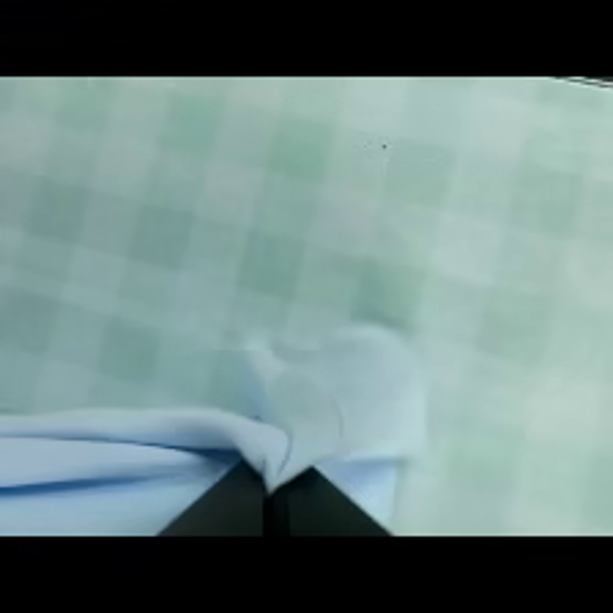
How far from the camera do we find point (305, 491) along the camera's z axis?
0.156m

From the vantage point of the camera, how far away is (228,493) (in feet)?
0.504
